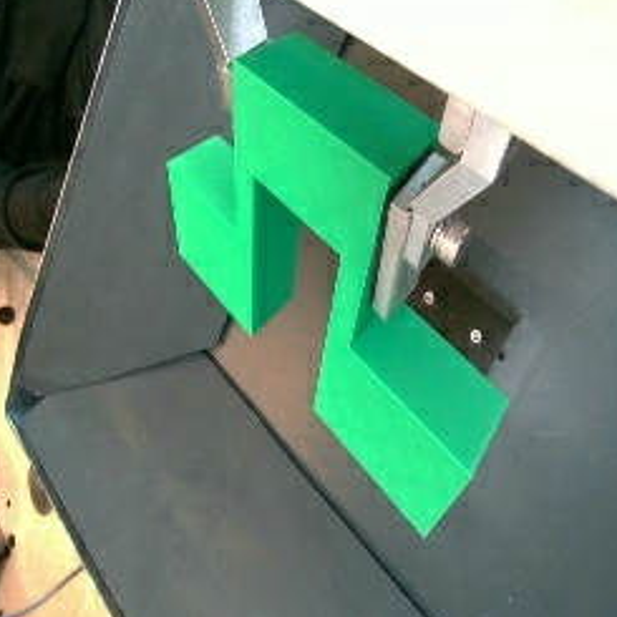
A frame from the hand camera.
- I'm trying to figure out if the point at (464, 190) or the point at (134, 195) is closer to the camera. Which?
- the point at (464, 190)
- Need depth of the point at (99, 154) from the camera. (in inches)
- about 15.9 inches
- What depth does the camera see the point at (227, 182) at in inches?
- about 7.1 inches
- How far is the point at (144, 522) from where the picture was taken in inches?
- about 16.2 inches
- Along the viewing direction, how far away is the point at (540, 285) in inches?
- about 13.9 inches
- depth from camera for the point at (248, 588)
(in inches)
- about 15.3 inches
